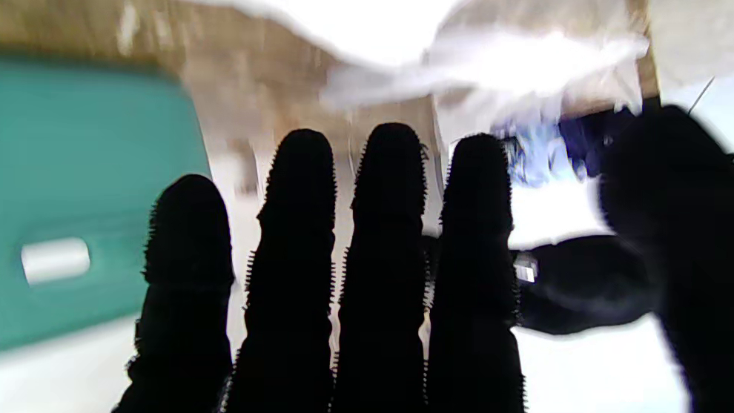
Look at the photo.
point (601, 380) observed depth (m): 1.24
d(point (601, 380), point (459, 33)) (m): 1.35
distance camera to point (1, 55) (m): 0.20
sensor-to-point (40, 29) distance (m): 0.19
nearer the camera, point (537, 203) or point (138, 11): point (138, 11)
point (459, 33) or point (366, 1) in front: point (366, 1)
